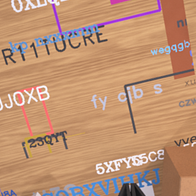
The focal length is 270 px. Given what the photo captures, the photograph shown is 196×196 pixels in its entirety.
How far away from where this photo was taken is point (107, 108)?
0.26 m

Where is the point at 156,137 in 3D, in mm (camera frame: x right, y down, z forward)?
(58, 39, 264)

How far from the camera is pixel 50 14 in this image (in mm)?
237

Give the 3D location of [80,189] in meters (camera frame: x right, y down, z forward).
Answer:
(-0.018, 0.094, 0.279)

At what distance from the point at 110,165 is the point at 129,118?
53mm

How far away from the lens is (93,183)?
0.909 ft

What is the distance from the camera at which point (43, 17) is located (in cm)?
23.7

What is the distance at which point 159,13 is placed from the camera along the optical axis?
235mm

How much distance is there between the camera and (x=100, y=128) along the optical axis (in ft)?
0.86

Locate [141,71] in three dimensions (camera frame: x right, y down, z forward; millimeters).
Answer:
(40, -24, 248)

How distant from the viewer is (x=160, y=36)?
0.787ft

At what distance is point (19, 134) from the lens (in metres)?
0.27

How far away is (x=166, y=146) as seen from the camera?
0.27m
